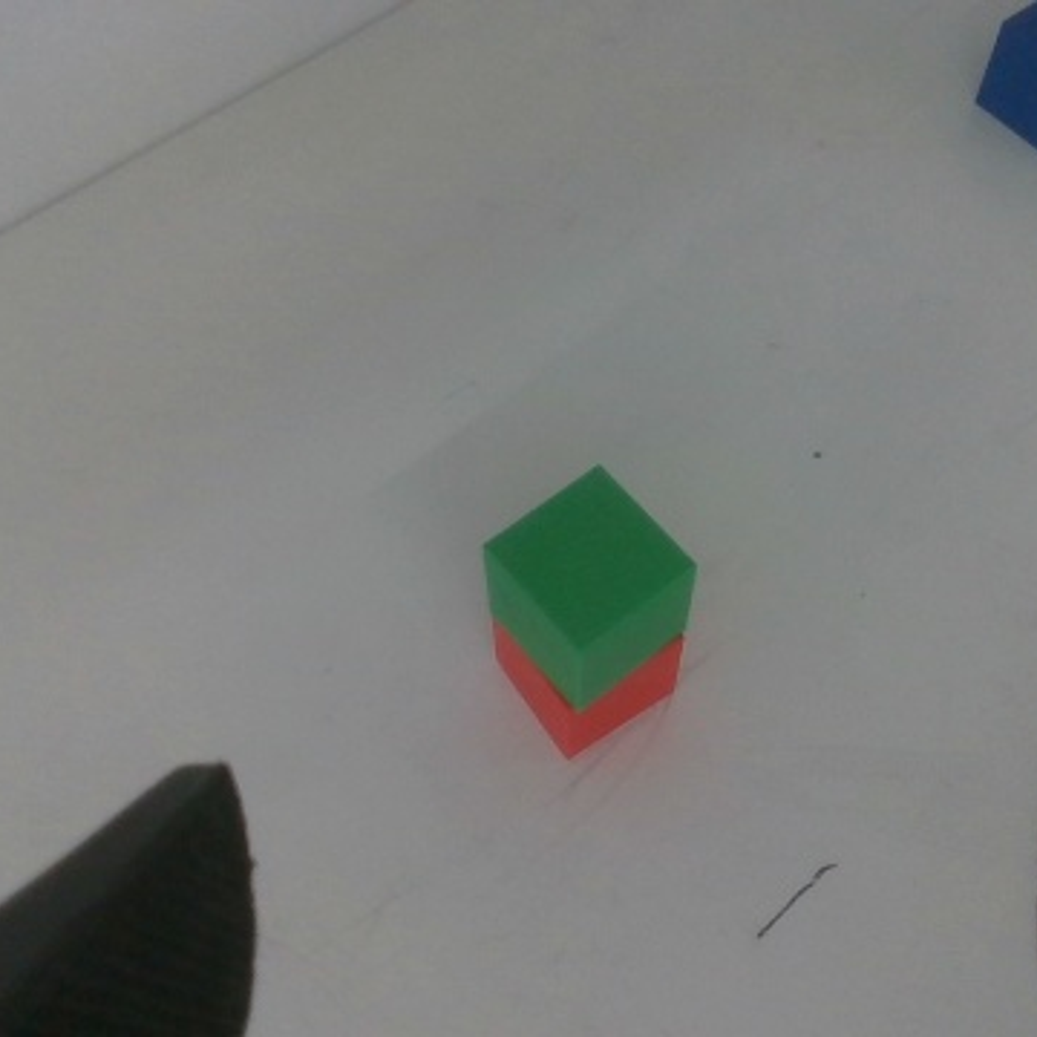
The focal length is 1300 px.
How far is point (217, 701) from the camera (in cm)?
51.3
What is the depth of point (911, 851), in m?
0.479
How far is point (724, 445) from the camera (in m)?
0.581
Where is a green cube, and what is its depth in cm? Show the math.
Position in the image: (591, 577)
Endpoints: (527, 515), (651, 655)
Apparent size = √((651 − 527)² + (655 − 515)²) = 187 px
Actual size ≈ 6.4 cm
Distance = focal length × actual size ÷ apparent size = 1300 × 6.4 ÷ 187 = 44.5 cm
